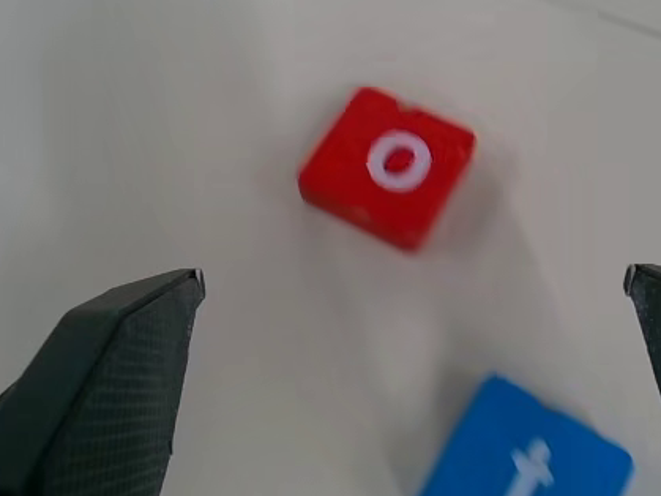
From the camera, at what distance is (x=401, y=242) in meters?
0.157

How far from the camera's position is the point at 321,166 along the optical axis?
0.528 feet

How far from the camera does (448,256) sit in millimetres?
160

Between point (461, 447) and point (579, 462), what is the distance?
0.023 m

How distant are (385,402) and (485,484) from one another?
0.103 ft

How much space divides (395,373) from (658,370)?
68mm

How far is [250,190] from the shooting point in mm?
176

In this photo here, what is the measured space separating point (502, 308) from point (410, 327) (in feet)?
0.076

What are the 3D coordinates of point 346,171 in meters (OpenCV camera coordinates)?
(0.004, -0.019, 0.159)

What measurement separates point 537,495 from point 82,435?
0.088 m

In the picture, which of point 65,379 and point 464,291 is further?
point 464,291

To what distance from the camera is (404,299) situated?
157mm

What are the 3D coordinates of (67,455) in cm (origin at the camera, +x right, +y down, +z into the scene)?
(-2.5, 2.0, 6.3)

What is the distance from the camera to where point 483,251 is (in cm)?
15.9

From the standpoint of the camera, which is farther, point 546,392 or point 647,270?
point 546,392

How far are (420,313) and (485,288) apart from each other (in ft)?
0.058

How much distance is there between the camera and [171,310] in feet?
0.309

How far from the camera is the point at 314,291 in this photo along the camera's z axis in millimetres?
160

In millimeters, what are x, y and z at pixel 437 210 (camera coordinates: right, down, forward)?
(27, -9, 154)

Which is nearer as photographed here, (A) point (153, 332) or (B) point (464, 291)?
(A) point (153, 332)

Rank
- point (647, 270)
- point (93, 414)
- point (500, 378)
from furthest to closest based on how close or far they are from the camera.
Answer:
1. point (500, 378)
2. point (647, 270)
3. point (93, 414)

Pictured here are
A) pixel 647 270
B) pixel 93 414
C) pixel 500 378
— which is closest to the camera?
pixel 93 414

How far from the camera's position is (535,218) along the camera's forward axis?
161 millimetres
